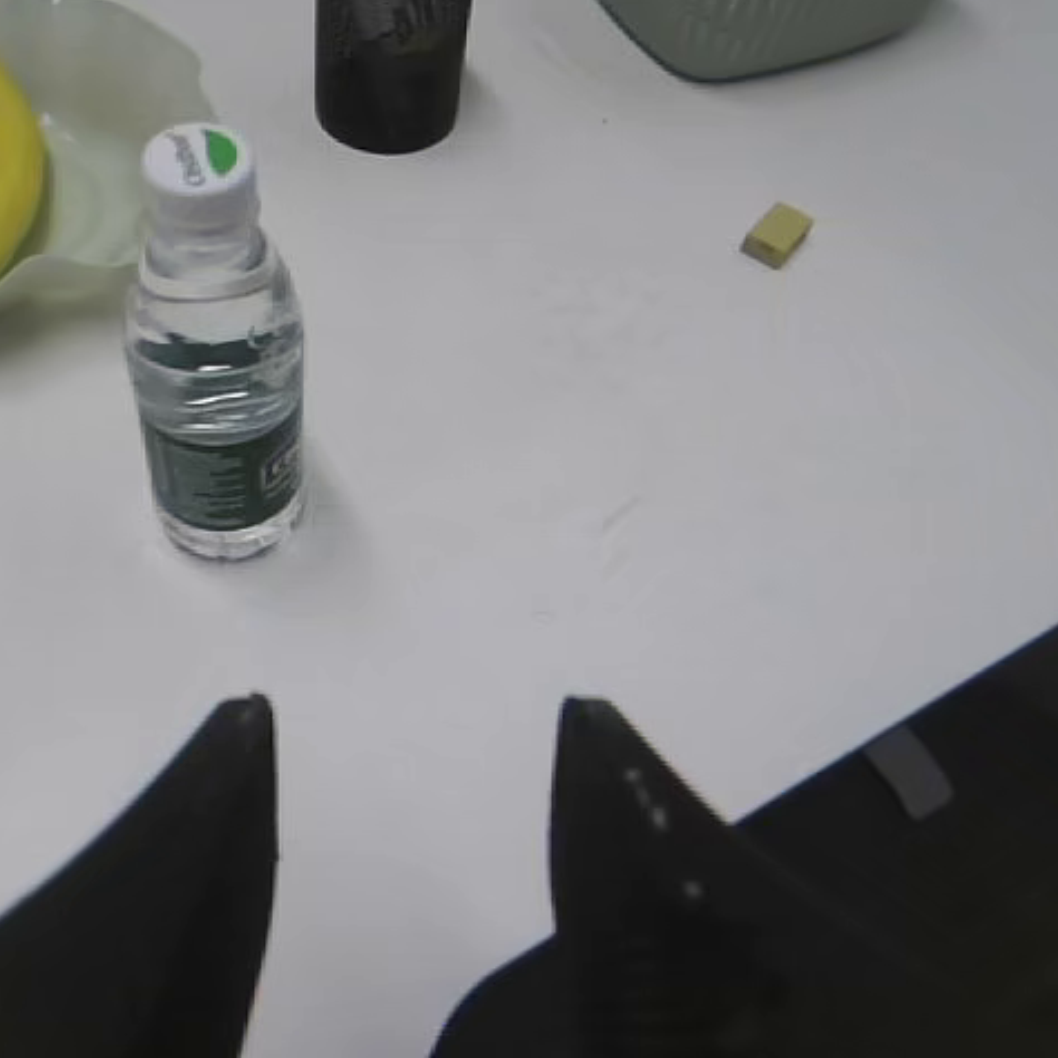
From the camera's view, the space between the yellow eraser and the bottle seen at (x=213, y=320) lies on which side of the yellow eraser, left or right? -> Left.
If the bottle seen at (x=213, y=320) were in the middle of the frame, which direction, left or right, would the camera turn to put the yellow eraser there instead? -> Right.
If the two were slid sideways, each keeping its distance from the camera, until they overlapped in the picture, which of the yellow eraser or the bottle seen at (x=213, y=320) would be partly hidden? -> The yellow eraser.
